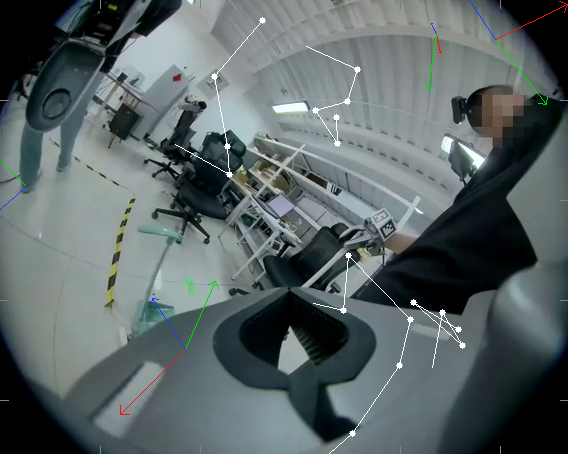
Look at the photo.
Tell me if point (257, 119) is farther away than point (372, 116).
yep
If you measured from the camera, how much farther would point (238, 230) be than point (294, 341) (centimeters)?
114
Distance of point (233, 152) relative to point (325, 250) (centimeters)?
152
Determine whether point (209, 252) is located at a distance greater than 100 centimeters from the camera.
yep
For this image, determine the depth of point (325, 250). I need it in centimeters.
133
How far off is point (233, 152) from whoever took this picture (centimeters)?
141
